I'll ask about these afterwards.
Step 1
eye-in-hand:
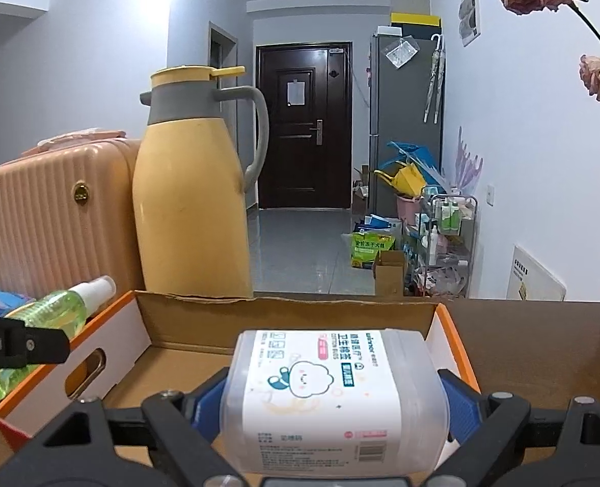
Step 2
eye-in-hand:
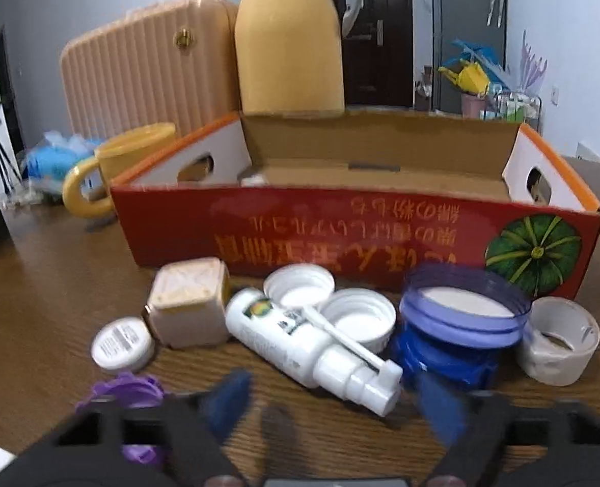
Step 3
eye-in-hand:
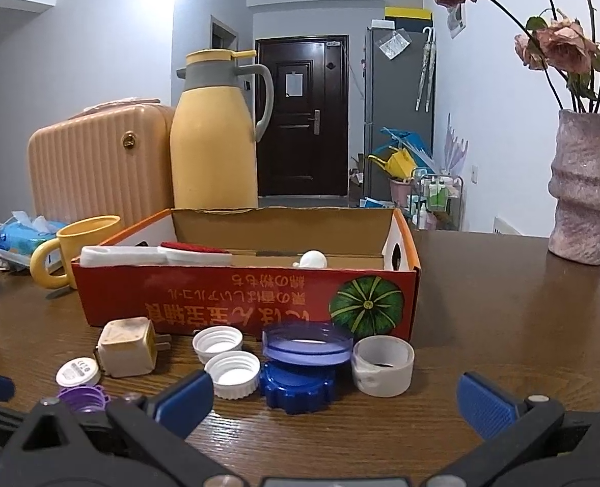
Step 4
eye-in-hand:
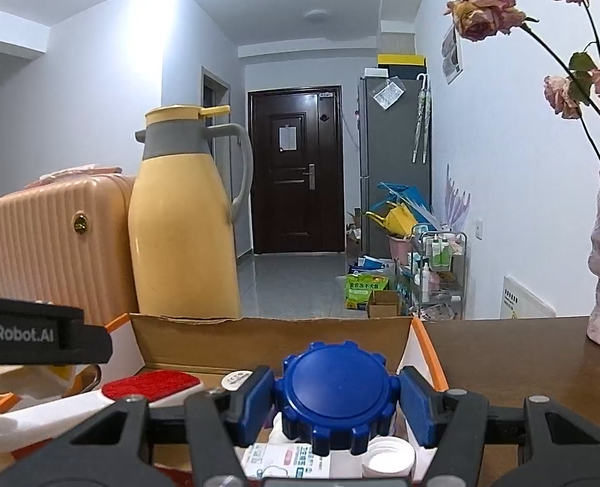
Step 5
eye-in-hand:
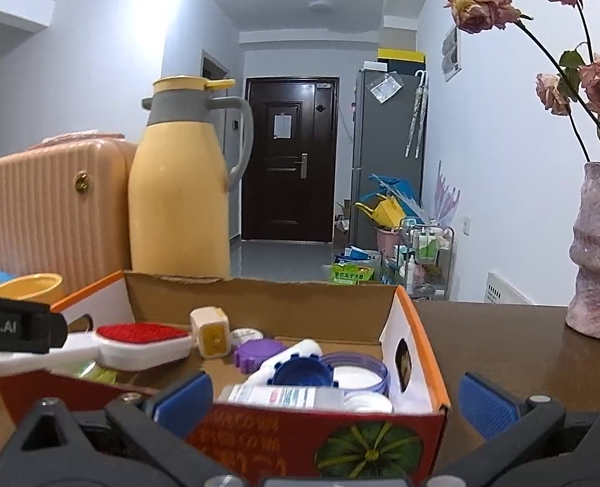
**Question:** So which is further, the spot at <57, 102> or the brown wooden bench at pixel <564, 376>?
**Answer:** The spot at <57, 102>.

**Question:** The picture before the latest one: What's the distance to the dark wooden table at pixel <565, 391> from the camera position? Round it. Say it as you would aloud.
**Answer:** Thirty centimetres.

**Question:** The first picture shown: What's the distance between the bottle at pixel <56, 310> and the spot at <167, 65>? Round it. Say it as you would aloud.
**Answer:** Two hundred seventy-five centimetres.

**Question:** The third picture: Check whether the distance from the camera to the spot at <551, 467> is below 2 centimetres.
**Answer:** Nope.

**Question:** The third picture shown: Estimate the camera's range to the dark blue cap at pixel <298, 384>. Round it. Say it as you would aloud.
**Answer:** Twenty-four centimetres.

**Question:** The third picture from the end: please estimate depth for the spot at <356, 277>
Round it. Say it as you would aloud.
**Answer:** Twenty-eight centimetres.

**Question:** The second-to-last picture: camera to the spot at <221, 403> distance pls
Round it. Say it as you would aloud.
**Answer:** Ten centimetres.

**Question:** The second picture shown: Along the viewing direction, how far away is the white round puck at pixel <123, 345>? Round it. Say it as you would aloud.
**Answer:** Twenty centimetres.

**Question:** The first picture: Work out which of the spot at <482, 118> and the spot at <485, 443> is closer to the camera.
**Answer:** The spot at <485, 443>.

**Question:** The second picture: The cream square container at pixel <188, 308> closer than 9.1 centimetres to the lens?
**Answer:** Nope.

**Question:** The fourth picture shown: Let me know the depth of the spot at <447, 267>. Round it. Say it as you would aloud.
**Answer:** One hundred eighty-four centimetres.

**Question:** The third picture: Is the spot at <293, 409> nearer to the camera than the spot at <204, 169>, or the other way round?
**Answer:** The spot at <293, 409>.

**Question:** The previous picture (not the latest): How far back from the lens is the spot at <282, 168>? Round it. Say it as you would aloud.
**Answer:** Four hundred seventy-two centimetres.

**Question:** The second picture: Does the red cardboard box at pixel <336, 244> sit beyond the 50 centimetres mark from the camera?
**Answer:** Nope.

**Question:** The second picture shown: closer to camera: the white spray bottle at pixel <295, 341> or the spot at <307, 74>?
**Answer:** The white spray bottle at pixel <295, 341>.

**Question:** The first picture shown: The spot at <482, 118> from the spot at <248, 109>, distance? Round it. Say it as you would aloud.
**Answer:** Three hundred eighteen centimetres.

